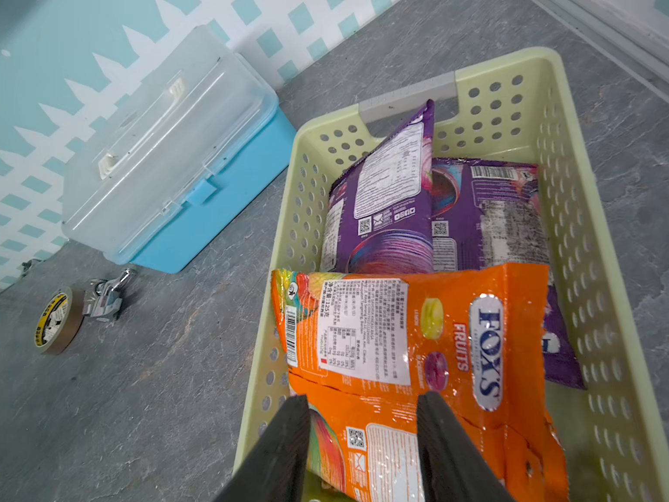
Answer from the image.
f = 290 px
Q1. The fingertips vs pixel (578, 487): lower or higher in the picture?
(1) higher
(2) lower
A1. (1) higher

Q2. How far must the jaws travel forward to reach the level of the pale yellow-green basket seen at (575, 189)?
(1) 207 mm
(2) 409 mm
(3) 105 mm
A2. (3) 105 mm

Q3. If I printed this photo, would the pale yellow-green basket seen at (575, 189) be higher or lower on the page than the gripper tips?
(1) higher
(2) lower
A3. (1) higher

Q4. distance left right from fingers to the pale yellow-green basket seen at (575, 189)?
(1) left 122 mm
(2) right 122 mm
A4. (2) right 122 mm

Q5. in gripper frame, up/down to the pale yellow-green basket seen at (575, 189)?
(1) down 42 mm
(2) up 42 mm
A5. (2) up 42 mm

